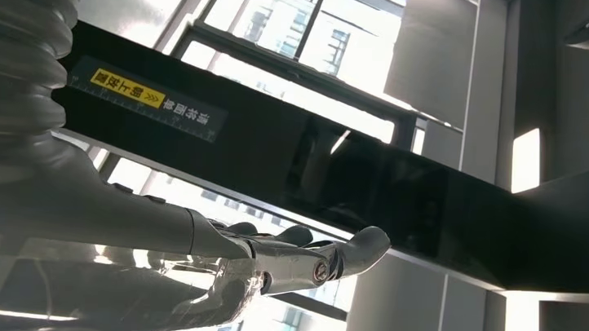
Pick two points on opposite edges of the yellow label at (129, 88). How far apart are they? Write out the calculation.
Physical size ≈ 8.8 cm
Opposite edges: (94, 74), (162, 102)
Apparent size = √((162 - 94)² + (102 - 74)²) = 74 px
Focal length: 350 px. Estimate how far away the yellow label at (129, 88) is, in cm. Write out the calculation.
Distance from the camera = focal length · physical size / apparent size = 350 · 8.8 / 74 = 41.6 cm
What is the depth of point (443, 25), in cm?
365.3
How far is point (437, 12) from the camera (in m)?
3.689
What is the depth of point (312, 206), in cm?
44.7
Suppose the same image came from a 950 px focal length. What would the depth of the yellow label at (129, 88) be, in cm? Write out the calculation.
Distance from the camera = focal length · physical size / apparent size = 950 · 8.8 / 74 = 113.0 cm
